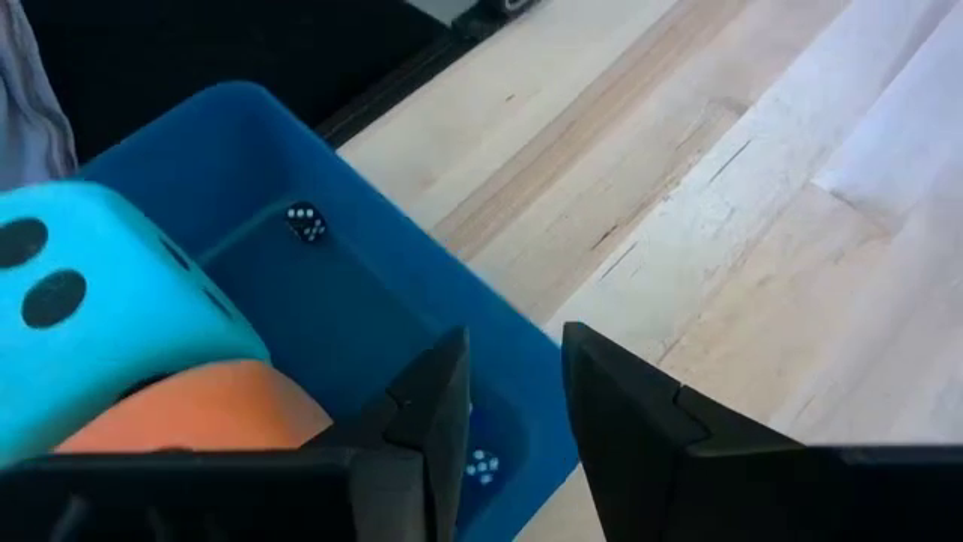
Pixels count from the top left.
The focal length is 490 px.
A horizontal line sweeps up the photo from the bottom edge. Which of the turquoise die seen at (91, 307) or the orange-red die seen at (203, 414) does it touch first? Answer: The orange-red die
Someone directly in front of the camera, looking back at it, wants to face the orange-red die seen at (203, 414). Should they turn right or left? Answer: Right
